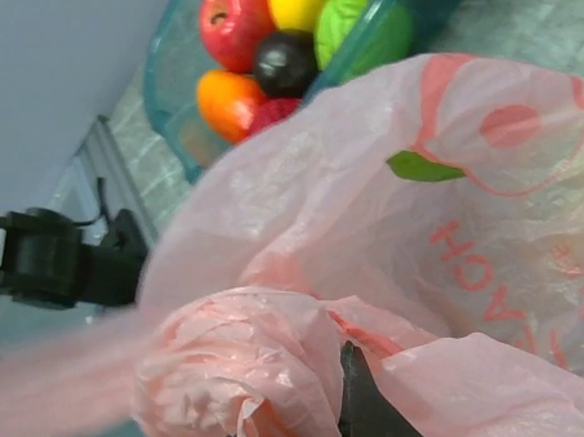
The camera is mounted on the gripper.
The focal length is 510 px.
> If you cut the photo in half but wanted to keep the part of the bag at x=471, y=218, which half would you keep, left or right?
Right
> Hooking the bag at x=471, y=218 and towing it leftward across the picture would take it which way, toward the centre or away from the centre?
Toward the centre
